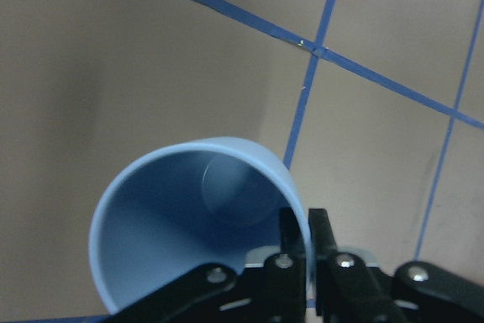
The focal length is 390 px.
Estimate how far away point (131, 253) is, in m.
0.17
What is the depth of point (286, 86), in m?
0.34
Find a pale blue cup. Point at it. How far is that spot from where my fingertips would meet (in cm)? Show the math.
Where the fingertips would meet: at (304, 232), depth ≈ 15.9 cm
Pale blue cup: at (197, 203), depth ≈ 23.9 cm
Forward = object depth − fingertip depth = 23.9 − 15.9 = 8.0 cm
Right of the fingertips ≈ -5.9 cm
Down from the fingertips ≈ 0.2 cm
Total distance = √(forward² + right² + down²) = √(8.0² + (-5.9)² + 0.2²) = 9.9 cm
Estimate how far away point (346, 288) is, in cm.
9.8
